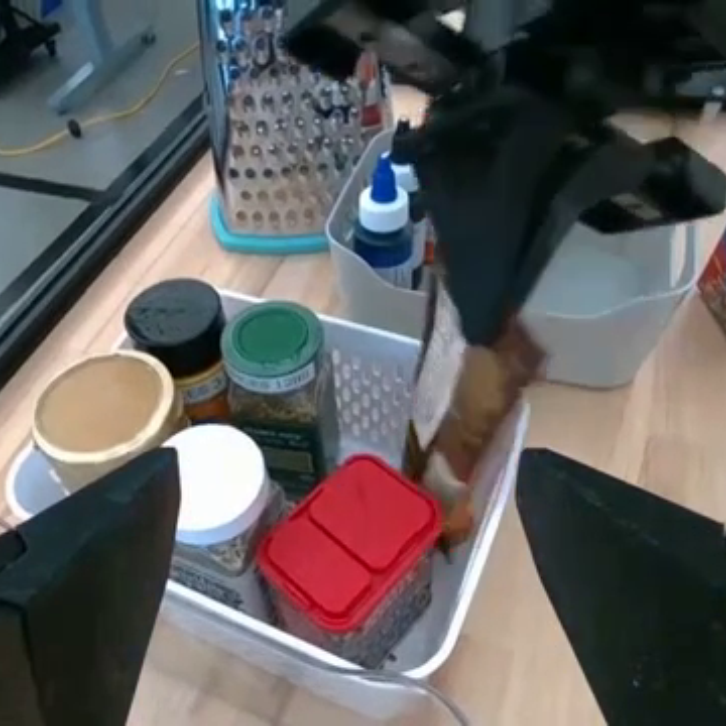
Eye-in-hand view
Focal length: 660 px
If a divider were set up midway between the red-lidded jar at (343,555) and the white-lidded jar at (232,501), which compartment would the white-lidded jar at (232,501) end up in, from the camera's view: left or right?

Left.

Suppose the red-lidded jar at (343,555) is rotated so it points at the white-lidded jar at (232,501). Does it then point left or right in the camera's view?

Left.

Would the white-lidded jar at (232,501) have a bigger row number than the green-lidded jar at (273,339) in an image array where row 0 is the top?

Yes.

